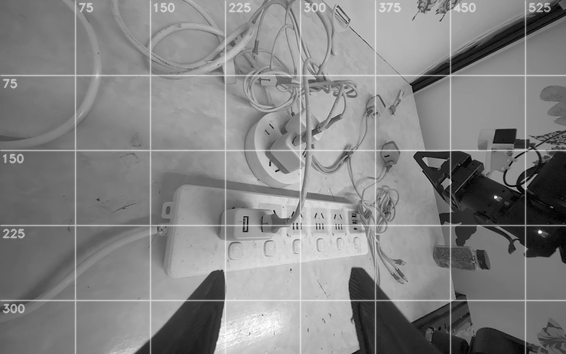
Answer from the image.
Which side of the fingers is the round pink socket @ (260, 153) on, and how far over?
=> That's 30 millimetres left.
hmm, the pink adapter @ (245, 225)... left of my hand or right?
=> Easy: left.
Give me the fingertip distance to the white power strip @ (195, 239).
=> My estimate: 127 millimetres.
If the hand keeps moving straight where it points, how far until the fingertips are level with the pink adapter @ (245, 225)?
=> 74 millimetres in the pointing direction.
